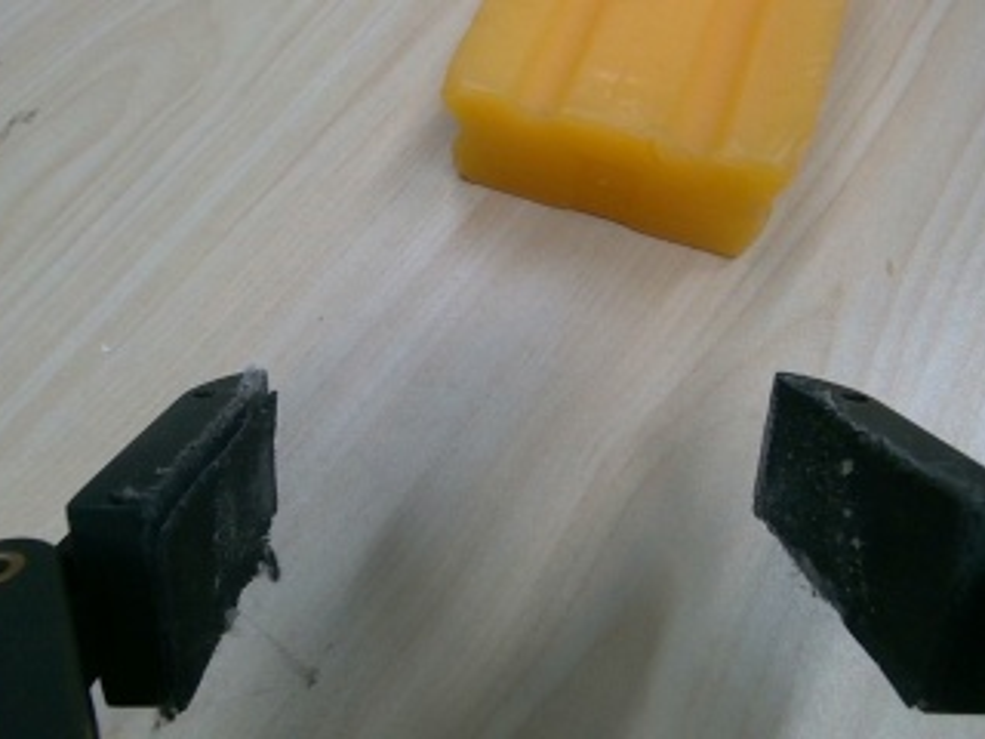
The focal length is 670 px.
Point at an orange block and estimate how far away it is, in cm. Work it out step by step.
Position in the image: (654, 106)
Opposite edges: (457, 127), (814, 127)
Span in pixels = 814 − 457 = 357 px
Actual span ≈ 6.8 cm
Distance = focal length × actual span / span in pixels = 670 × 6.8 / 357 = 12.8 cm
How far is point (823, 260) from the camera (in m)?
0.146
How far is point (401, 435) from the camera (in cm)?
13.8
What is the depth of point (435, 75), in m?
0.174
